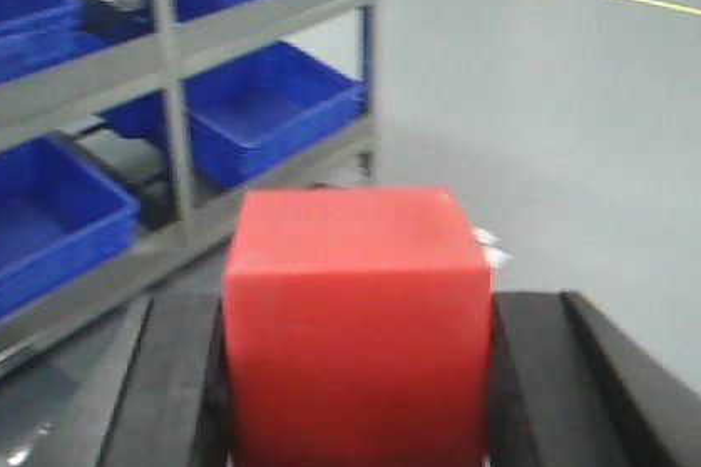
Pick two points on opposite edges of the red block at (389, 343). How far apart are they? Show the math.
Real size ≈ 3.3 cm
Edges: (227, 347), (489, 341)
Apparent size = √((489 − 227)² + (347 − 341)²) = 262 px
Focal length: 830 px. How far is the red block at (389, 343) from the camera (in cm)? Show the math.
Distance from the camera = focal length × real size / apparent size = 830 × 3.3 / 262 = 10.5 cm
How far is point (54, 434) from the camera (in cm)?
8.7
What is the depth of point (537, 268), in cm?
178.5
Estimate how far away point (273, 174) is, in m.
1.860
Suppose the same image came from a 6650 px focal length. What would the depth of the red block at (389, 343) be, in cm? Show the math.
Distance from the camera = focal length × real size / apparent size = 6650 × 3.3 / 262 = 83.8 cm
